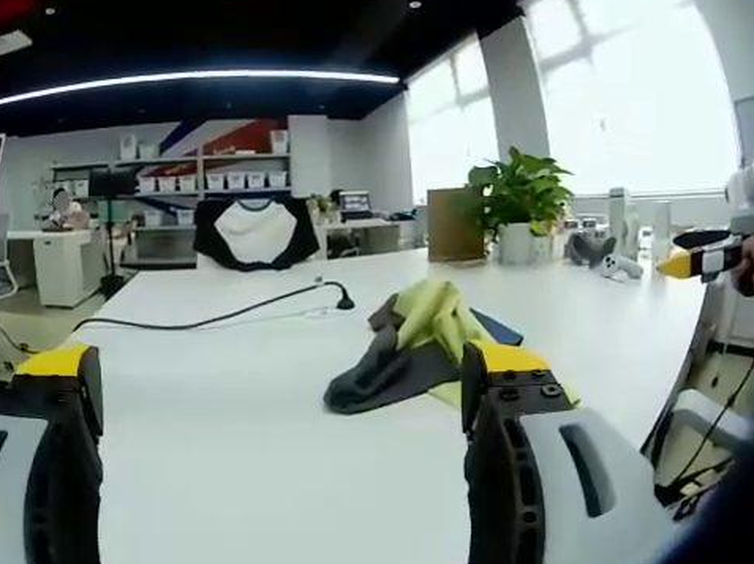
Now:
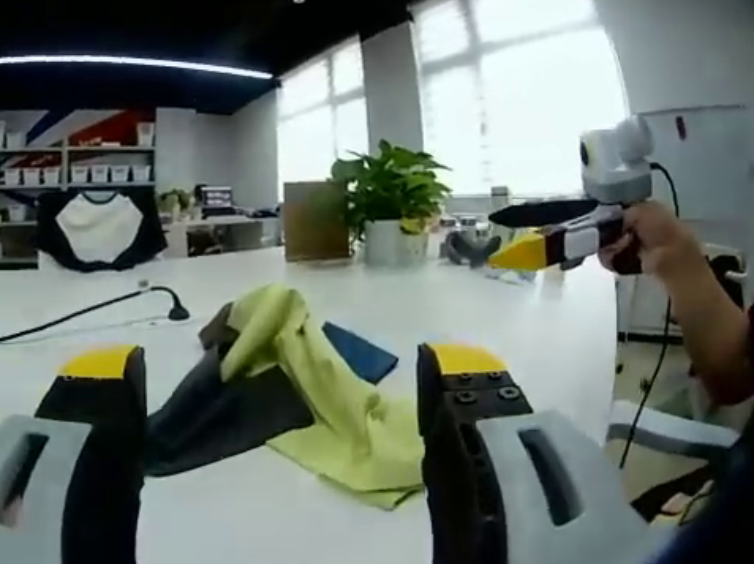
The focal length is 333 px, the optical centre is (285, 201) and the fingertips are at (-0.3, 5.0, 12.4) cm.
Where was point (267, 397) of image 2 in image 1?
[428, 361]
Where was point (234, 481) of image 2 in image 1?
[407, 417]
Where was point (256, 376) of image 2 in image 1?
[419, 347]
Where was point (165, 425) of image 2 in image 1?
[360, 378]
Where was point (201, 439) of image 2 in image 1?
[385, 388]
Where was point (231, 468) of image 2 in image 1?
[404, 408]
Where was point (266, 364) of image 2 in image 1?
[426, 338]
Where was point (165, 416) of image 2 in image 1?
[359, 372]
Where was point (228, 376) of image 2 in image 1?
[400, 346]
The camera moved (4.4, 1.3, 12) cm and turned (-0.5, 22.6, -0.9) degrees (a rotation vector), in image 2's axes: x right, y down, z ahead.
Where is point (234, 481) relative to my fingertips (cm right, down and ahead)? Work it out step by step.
Match in image 1: (407, 417)
Lens distortion: too large to triangulate
Depth ≈ 17.5 cm
Right of the camera ≈ -3.6 cm
Down from the camera ≈ 20.3 cm
Offset = (right, down, depth) − fingertips = (-3.6, 20.3, 17.5) − (-0.3, 5.0, 12.4) = (-3.3, 15.3, 5.1) cm
Between the fingers? no
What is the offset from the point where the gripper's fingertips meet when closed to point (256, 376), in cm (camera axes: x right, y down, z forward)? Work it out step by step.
Match in image 1: (419, 347)
Lens distortion: too large to triangulate
Depth ≈ 30.7 cm
Right of the camera ≈ -2.9 cm
Down from the camera ≈ 18.1 cm
Offset = (right, down, depth) − fingertips = (-2.9, 18.1, 30.7) − (-0.3, 5.0, 12.4) = (-2.6, 13.1, 18.3) cm
Between the fingers? no
